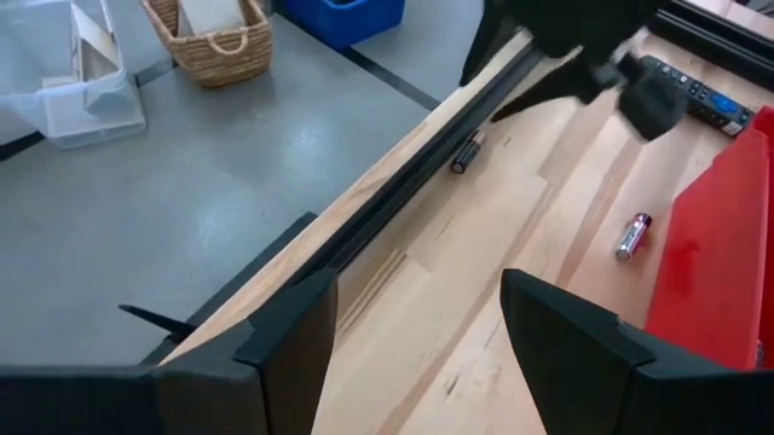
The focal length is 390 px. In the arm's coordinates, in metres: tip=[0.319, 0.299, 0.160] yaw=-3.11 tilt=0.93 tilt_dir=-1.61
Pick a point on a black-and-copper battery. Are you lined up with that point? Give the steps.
Black-and-copper battery: at (641, 222)
Where the gripper would land if lowered straight down: (385, 392)
Offset right in the picture ≈ 0.216 m
Offset up in the picture ≈ 0.133 m
Picture right, in the arm's axes = (cos(yaw), sin(yaw)) = (cos(-3.11), sin(-3.11)) = (-1.000, -0.032)
Picture up, in the arm's axes = (-sin(yaw), cos(yaw)) = (0.032, -1.000)
Move = offset right × picture right + offset up × picture up = 0.216 × (-1.000, -0.032) + 0.133 × (0.032, -1.000) = (-0.212, -0.140) m
Target = tip + move = (0.319, 0.299) + (-0.212, -0.140) = (0.107, 0.159) m
Distance to move = √((-0.212)² + (-0.140)²) = 0.254 m
Lined up (within 0.02 m)? 0.254 ≥ 0.02, so no
